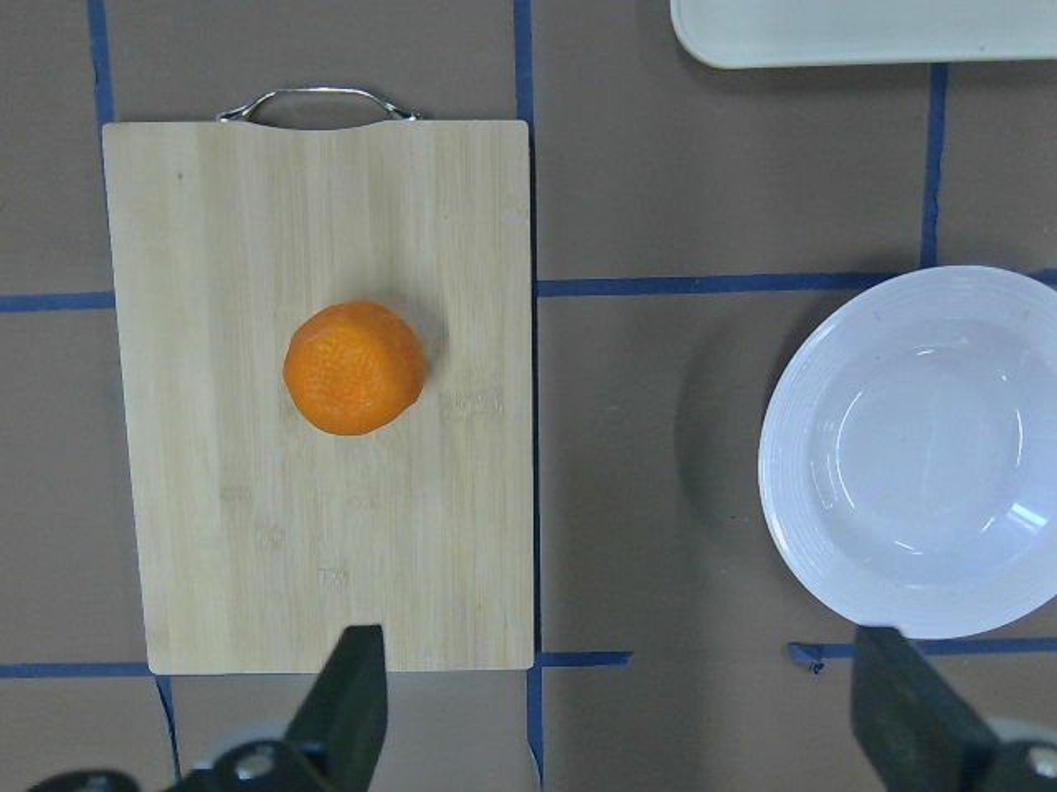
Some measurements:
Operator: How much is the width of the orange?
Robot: 0.073 metres
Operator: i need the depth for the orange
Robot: 0.388 metres
